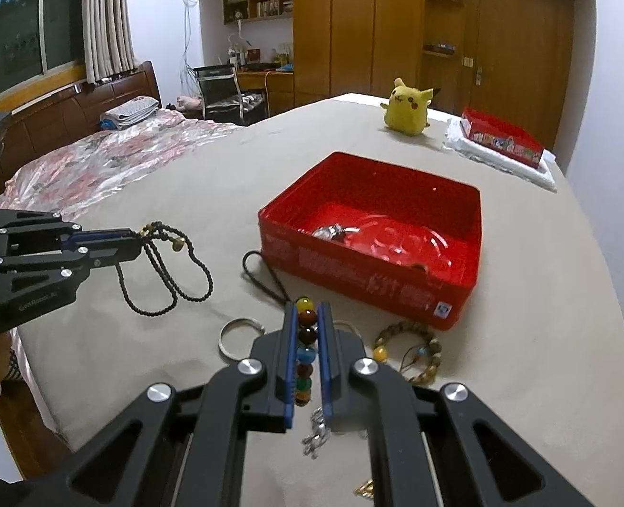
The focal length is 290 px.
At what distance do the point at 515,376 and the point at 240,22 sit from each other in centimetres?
370.6

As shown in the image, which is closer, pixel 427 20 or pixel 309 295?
pixel 309 295

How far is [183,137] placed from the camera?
5.536ft

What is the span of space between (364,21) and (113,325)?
240.0cm

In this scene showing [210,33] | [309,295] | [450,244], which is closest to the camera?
[309,295]

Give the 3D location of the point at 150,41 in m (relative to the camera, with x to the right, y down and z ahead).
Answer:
(-1.557, -2.023, 1.931)

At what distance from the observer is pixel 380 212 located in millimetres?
453

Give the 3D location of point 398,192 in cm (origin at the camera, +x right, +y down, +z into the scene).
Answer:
(14.2, -9.9, 45.8)

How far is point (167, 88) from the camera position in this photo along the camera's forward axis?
2365 mm

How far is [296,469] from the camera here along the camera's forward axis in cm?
18.3

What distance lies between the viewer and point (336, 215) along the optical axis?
0.445 meters

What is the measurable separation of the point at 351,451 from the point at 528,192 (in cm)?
67.5

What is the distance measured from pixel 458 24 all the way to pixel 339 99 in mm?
1554

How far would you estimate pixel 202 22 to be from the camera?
2.310 m

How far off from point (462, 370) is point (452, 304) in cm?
6.8

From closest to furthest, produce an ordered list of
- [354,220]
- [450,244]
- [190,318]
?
[190,318] < [450,244] < [354,220]

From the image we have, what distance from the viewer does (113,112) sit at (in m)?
1.708

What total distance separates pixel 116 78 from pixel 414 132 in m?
2.566

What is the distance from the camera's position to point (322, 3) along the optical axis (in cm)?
170.6

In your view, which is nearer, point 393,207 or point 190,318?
point 190,318

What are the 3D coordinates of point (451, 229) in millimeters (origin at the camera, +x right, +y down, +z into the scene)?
(216, -35, 416)

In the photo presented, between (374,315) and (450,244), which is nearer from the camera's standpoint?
(374,315)

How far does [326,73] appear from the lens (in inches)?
83.17
